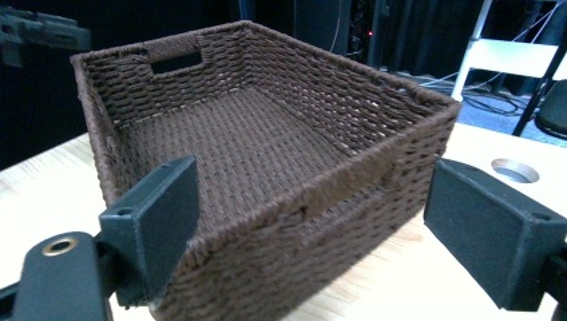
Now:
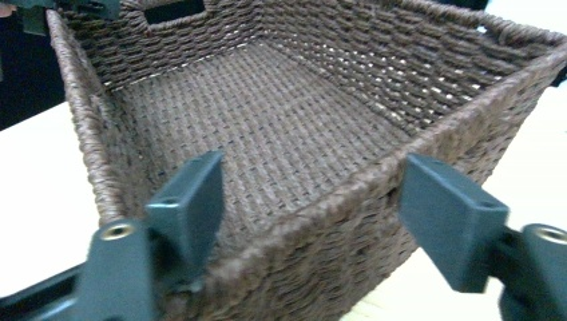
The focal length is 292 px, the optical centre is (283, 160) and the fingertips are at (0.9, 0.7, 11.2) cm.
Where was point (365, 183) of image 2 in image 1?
[276, 202]
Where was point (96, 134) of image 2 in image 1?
[110, 167]
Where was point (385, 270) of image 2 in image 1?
[324, 277]
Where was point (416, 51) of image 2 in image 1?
[365, 103]
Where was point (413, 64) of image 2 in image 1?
[364, 113]
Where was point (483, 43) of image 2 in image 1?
[407, 101]
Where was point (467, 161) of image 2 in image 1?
[383, 191]
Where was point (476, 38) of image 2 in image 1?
[402, 97]
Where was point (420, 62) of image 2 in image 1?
[368, 112]
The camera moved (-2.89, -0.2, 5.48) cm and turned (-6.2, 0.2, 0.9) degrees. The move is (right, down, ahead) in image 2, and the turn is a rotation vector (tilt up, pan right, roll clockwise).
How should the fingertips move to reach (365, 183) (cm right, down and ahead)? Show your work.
Match in image 1: (276, 202)
Lens distortion: small
With the camera's turn undone = (276, 202) rotated by (6.2, -0.2, -0.9) degrees = (275, 170)
Parallax in x = 275 - 365 = -90 px
Pixels from centre = 275 - 283 = -8 px
Depth = (focal length * move right - pixels from centre * move ahead) / parallax = (292 * (-2.89) - (-8) * 5.48) / (-90) = (-843.88 - (-43.84)) / (-90) = -800.04 / (-90) = 8.9 cm
Right of the camera = (x - centre x) * depth / focal length = (365 - 283) * 8.9 / 292 = 2.5 cm
Down from the camera = (y - centre y) * depth / focal length = (183 - 160) * 8.9 / 292 = 0.7 cm
From the fingertips = (right, down, depth) - fingertips = (2.5, 0.7, 8.9) - (0.9, 0.7, 11.2) = (1.6, 0.0, -2.3) cm
Between the fingers? yes
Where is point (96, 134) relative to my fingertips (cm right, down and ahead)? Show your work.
Match in image 1: (110, 167)
Lens distortion: small, but the point shifts too little to triangulate reliably
Depth by eye ~ 11.1 cm
Right of the camera = (x - centre x) * depth / focal length = (96 - 283) * 11.1 / 292 = -7.1 cm
Down from the camera = (y - centre y) * depth / focal length = (134 - 160) * 11.1 / 292 = -1.0 cm
From the fingertips = (right, down, depth) - fingertips = (-7.1, -1.0, 11.1) - (0.9, 0.7, 11.2) = (-8.0, -1.7, -0.1) cm
Between the fingers? no
